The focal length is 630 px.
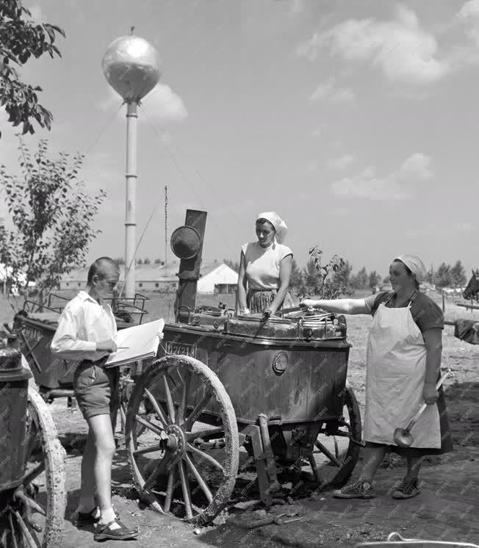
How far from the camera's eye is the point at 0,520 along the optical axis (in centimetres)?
312

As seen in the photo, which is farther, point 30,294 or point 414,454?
point 30,294

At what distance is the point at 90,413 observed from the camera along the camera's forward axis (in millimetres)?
3895

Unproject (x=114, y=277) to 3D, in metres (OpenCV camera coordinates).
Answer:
(-0.79, 0.02, 4.00)

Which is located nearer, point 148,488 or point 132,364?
point 148,488

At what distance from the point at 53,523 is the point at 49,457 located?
1.06 feet

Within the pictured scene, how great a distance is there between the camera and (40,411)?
10.7ft

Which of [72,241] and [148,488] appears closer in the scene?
[148,488]

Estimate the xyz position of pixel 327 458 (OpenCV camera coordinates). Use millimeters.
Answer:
(822, 1731, 5941)

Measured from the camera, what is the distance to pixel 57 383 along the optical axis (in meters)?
6.32

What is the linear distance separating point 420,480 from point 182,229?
10.7ft

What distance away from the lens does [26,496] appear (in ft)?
10.9

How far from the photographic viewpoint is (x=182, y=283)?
6.48 m

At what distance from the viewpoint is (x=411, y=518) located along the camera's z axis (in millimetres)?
3967

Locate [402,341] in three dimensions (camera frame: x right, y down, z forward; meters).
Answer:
(1.12, 0.46, 4.38)

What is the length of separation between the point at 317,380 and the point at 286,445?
0.51 meters

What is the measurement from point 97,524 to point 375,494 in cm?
197

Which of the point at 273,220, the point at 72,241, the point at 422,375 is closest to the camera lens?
the point at 422,375

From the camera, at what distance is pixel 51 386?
6328 millimetres

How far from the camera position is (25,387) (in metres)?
3.04

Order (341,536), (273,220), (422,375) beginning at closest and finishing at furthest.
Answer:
(341,536) < (422,375) < (273,220)

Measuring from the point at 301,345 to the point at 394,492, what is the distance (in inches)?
50.0

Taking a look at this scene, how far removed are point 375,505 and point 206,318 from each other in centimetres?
176
